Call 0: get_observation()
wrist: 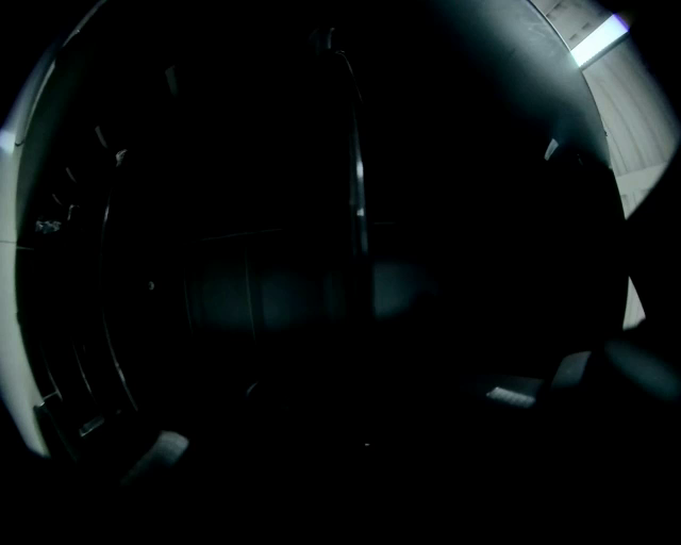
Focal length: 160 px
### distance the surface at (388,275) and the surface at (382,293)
About 1.4 in

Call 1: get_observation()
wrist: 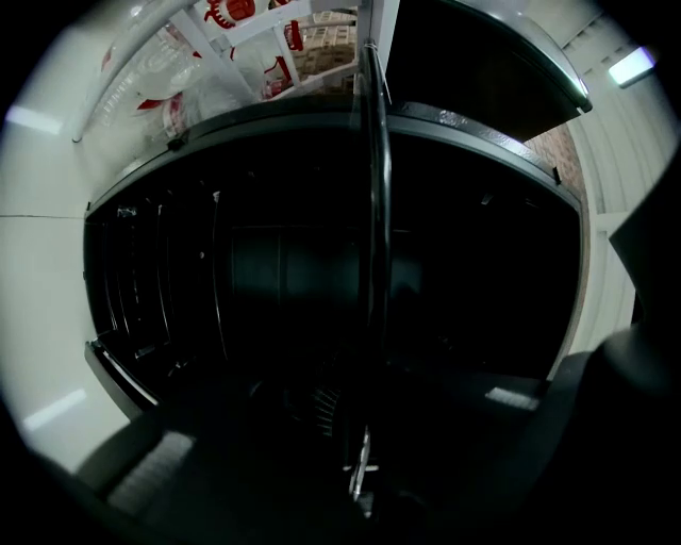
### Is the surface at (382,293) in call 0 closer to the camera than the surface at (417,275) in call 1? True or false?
True

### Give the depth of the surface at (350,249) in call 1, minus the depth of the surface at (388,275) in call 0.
3.7 in

